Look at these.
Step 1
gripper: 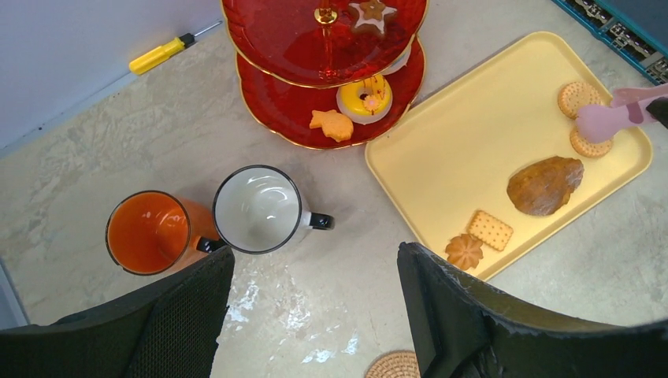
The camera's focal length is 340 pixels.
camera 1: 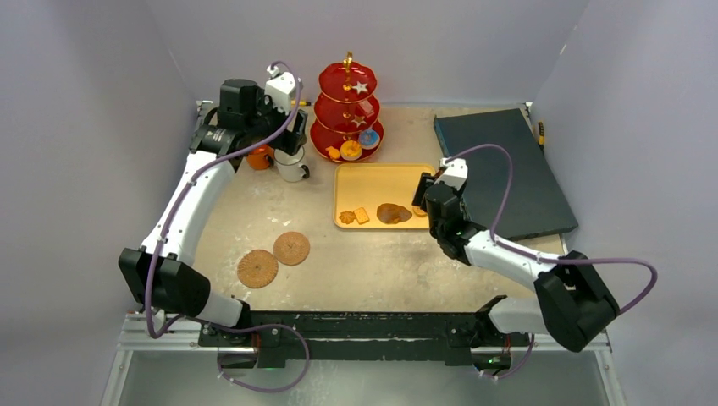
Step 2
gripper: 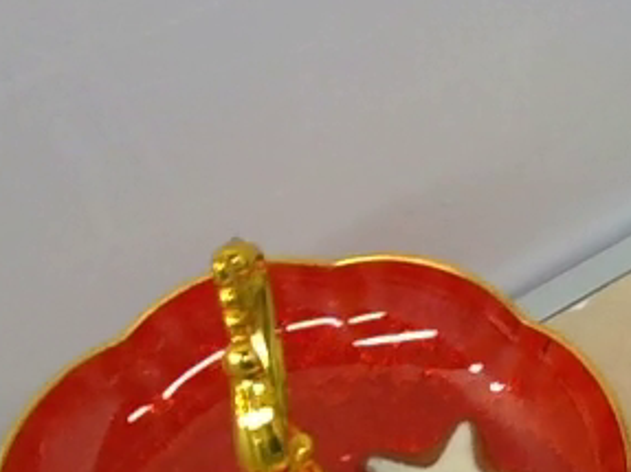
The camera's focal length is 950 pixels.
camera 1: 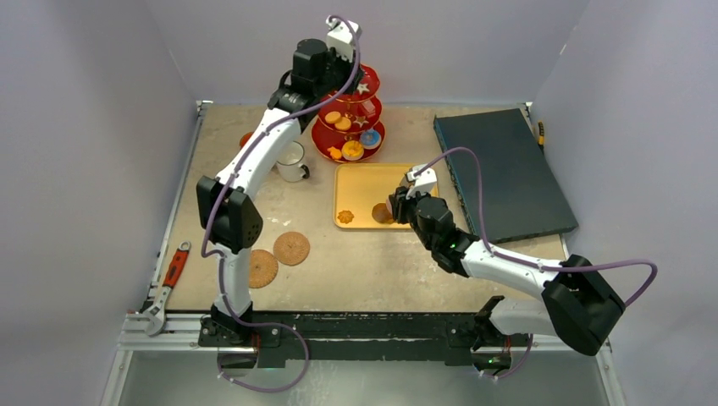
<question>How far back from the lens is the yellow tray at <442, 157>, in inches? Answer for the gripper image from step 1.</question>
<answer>16.8 in.</answer>
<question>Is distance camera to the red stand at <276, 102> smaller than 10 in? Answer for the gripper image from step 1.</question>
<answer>No.</answer>
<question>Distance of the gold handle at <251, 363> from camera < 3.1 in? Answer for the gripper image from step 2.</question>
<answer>No.</answer>
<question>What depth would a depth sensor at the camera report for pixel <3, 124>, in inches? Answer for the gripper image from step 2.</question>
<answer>14.3 in.</answer>
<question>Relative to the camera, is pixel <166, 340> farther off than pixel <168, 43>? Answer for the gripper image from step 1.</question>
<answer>No.</answer>
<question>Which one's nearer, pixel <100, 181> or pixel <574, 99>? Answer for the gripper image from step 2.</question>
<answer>Pixel <100, 181>.</answer>
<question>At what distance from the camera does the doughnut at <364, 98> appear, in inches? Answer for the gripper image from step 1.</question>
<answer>16.3 in.</answer>
